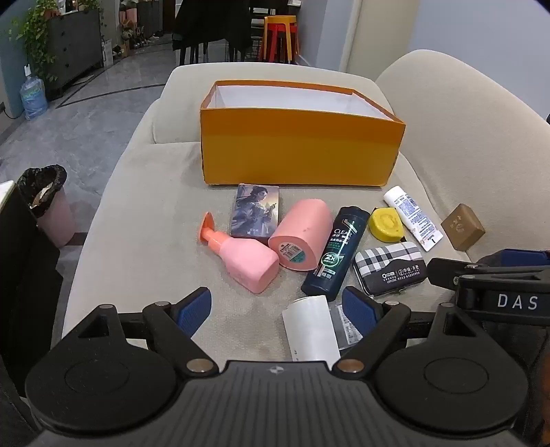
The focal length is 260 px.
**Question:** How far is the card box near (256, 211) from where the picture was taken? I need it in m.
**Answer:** 0.308 m.

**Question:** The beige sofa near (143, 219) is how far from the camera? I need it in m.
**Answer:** 0.314 m.

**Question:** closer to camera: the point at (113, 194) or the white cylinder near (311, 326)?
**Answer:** The white cylinder near (311, 326).

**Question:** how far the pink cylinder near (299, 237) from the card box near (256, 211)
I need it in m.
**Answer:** 0.082 m.

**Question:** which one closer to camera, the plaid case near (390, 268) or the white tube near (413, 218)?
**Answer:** The plaid case.

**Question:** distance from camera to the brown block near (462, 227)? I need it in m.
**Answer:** 0.341 m.

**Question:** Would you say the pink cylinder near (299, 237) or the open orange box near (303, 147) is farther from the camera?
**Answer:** The open orange box.

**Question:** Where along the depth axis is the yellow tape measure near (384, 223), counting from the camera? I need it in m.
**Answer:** 0.325 m.

